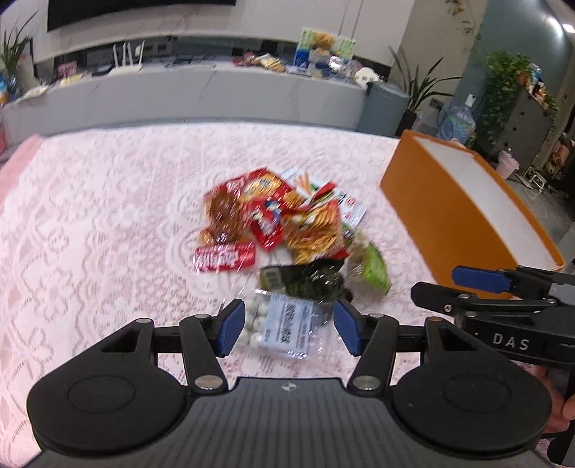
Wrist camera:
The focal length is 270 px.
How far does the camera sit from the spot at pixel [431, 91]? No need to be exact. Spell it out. Fifty-nine inches
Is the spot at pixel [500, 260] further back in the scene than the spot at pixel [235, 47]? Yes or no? No
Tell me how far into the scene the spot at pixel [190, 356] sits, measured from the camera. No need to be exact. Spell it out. Three inches
